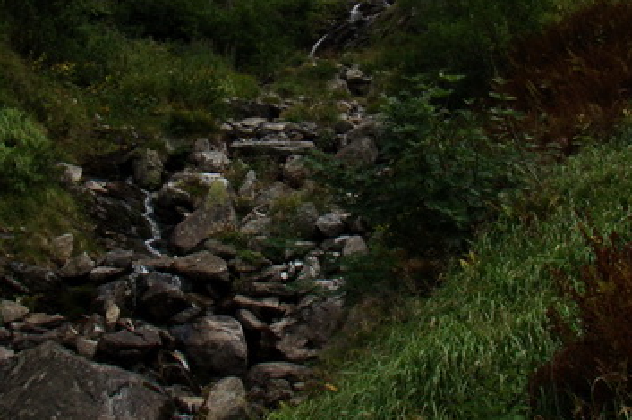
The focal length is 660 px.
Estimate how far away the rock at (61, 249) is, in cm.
686.3
